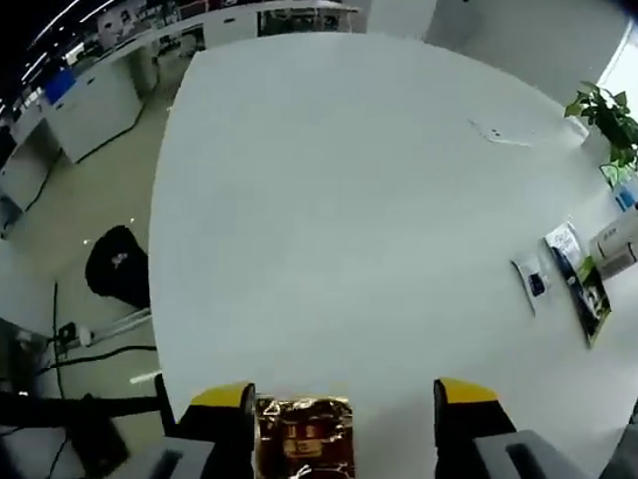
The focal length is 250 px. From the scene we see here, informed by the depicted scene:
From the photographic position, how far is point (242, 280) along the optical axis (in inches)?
6.24

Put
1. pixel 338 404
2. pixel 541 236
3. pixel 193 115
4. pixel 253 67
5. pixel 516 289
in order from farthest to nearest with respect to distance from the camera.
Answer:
pixel 253 67, pixel 193 115, pixel 541 236, pixel 516 289, pixel 338 404

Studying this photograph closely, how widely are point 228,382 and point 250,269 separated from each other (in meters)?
0.076

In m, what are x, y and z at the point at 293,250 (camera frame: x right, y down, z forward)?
(-0.018, 0.008, 0.172)

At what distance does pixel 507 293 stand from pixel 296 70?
42.5 cm

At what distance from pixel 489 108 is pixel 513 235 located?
0.345 meters

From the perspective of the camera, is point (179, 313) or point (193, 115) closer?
point (179, 313)

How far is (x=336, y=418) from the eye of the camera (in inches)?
4.50

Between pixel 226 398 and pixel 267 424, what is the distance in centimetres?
5.2

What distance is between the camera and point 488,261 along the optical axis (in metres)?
0.176

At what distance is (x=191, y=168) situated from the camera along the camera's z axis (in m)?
0.213

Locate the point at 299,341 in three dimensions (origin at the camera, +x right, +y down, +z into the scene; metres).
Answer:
(-0.013, 0.061, 0.140)

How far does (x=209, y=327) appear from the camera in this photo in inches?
5.53

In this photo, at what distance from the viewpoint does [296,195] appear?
19.8 centimetres

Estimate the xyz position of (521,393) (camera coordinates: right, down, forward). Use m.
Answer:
(0.160, 0.117, 0.116)

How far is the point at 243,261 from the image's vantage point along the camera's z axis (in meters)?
0.166

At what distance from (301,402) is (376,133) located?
0.848 ft

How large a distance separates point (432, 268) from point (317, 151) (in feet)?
0.486

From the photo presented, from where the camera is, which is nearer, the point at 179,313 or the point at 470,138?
the point at 179,313

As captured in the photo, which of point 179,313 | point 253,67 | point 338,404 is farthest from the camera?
point 253,67

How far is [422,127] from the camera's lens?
0.269 meters

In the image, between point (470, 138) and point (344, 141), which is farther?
point (470, 138)

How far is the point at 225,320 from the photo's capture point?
5.66 inches
